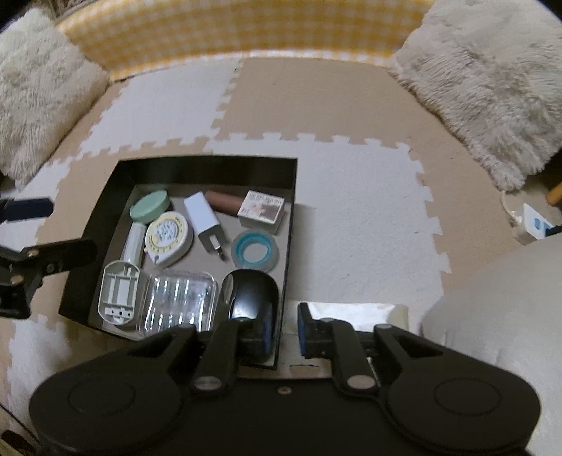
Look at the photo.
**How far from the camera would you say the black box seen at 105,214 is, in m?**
0.223

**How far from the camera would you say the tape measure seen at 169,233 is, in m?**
0.244

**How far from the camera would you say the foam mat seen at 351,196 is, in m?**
0.289

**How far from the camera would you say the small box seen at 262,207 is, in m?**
0.253

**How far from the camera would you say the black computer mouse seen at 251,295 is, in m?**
0.206

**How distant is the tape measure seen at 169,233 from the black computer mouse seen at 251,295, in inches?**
4.3

